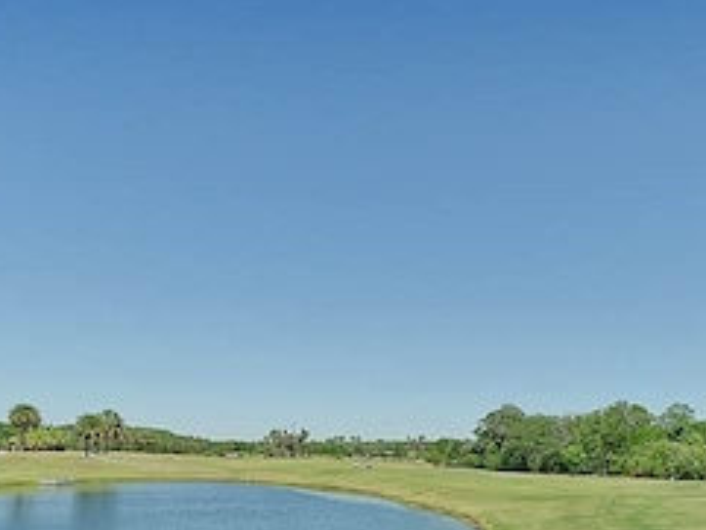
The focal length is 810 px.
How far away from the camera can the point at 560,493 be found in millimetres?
51201

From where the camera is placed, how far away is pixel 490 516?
41.5 meters

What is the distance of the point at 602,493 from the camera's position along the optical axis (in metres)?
47.9

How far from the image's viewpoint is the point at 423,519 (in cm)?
4856

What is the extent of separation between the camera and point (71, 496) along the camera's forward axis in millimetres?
71092

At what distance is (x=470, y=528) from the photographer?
41829 millimetres

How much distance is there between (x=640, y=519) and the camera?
2563 cm

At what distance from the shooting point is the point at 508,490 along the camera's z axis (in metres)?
57.2

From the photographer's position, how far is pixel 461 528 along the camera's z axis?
4226 cm
